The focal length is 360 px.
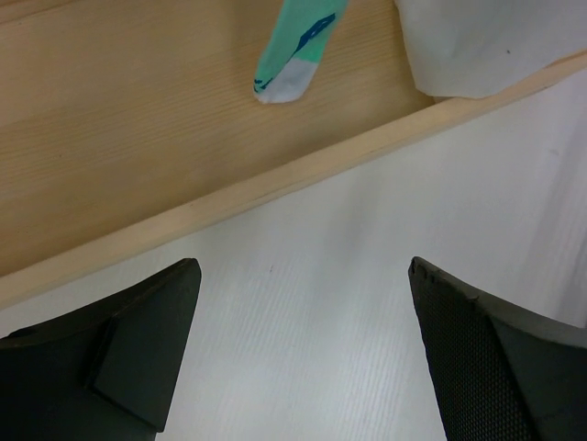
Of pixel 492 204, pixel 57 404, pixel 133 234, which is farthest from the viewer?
pixel 492 204

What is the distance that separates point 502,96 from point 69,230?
370 mm

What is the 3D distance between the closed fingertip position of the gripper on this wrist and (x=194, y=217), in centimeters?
13.2

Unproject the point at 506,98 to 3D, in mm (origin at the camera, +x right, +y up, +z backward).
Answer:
(176, 103, -299)

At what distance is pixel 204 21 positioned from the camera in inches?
12.29

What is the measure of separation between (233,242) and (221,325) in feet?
0.23

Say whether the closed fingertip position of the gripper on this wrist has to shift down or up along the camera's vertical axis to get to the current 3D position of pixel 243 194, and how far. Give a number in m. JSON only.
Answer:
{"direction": "up", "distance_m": 0.038}

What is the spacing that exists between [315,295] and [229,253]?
0.268 feet

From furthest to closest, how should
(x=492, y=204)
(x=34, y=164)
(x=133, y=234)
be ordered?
(x=492, y=204) → (x=34, y=164) → (x=133, y=234)

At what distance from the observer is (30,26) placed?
297mm

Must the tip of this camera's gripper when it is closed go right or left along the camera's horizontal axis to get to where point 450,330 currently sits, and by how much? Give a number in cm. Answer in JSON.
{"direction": "right", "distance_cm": 4.5}

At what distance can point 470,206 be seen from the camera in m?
0.33

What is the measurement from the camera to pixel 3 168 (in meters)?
0.29

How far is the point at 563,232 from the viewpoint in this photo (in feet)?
1.11

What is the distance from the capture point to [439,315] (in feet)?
0.38

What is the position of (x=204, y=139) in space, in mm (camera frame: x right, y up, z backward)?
(-80, 70, -305)

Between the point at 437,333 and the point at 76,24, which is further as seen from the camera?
the point at 76,24

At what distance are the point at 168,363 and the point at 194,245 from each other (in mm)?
193

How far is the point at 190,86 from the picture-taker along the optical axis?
1.008ft

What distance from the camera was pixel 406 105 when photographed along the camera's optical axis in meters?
0.32

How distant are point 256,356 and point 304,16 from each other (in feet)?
0.85

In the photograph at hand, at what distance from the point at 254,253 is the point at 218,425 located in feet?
0.48

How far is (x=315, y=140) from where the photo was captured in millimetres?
314

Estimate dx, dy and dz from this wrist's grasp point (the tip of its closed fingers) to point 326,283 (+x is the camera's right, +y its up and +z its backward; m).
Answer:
(0.024, -0.035, -0.162)

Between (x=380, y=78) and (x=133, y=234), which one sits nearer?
(x=133, y=234)

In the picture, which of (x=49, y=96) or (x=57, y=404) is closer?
(x=57, y=404)

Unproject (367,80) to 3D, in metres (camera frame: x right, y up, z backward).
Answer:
(0.062, 0.127, -0.322)
